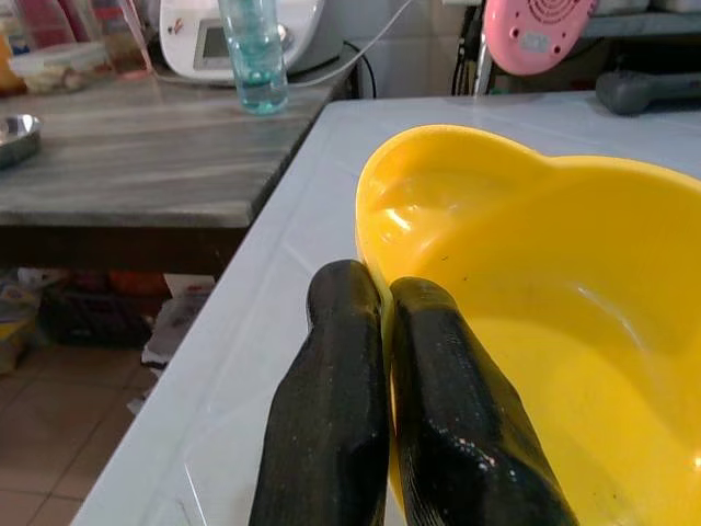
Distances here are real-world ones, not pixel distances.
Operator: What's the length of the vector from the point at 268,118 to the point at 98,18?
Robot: About 51.8 cm
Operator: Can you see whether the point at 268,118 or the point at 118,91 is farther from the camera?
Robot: The point at 118,91
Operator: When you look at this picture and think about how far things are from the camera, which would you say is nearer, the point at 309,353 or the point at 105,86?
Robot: The point at 309,353
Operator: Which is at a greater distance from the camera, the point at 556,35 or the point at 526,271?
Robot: The point at 556,35
